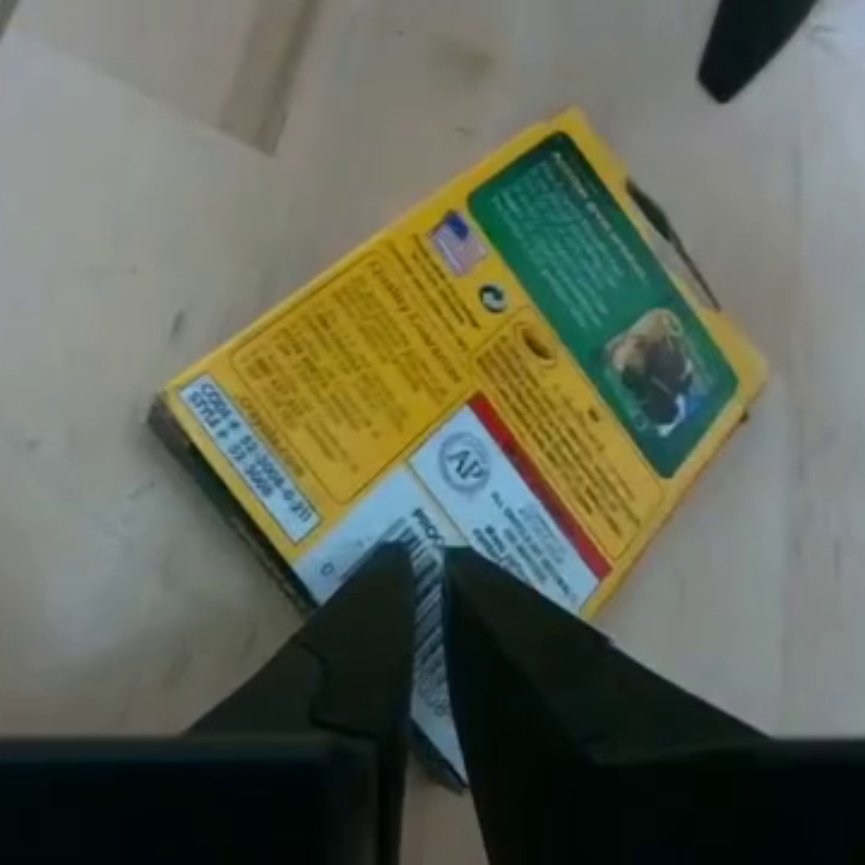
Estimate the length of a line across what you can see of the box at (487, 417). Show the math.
Real size ≈ 6.9 cm
Opposite edges: (352, 252), (618, 578)
Size in the image = √((618 - 352)² + (578 - 252)²) = 421 px
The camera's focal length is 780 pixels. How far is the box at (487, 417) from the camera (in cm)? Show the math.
Distance from the camera = focal length × real size / size in the image = 780 × 6.9 / 421 = 12.8 cm
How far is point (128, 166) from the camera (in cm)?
11.7
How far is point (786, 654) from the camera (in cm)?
16.0
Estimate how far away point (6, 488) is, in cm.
9.9
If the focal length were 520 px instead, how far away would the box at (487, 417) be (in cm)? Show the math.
Distance from the camera = focal length × real size / size in the image = 520 × 6.9 / 421 = 8.5 cm
